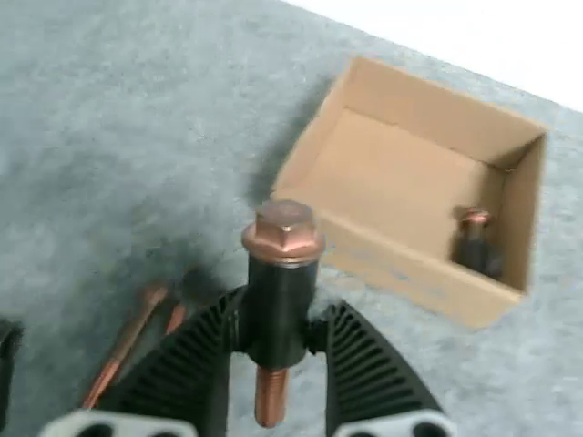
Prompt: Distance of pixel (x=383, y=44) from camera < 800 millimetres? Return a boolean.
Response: True

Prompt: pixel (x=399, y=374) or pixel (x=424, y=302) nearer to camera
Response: pixel (x=399, y=374)

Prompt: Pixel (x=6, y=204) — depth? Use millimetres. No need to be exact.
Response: 267

